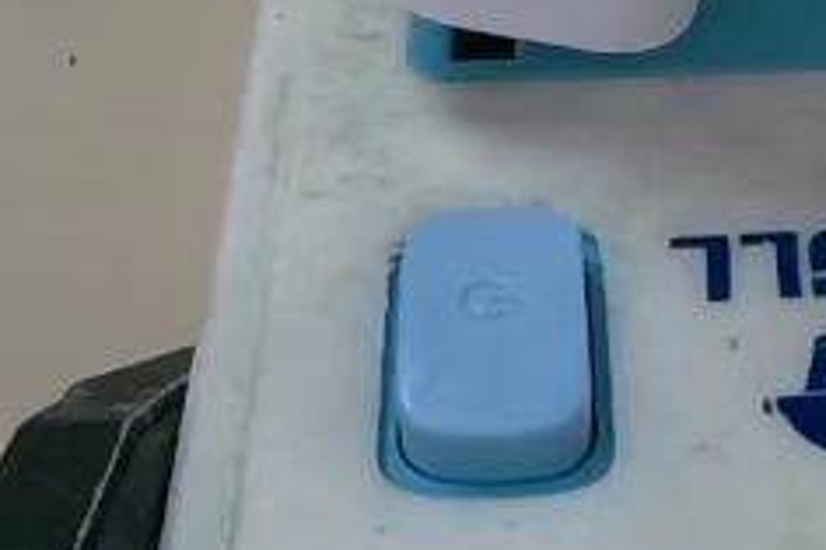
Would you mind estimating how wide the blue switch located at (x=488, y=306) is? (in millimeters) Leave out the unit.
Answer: 11
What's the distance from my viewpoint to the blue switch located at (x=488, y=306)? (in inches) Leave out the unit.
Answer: 3.0
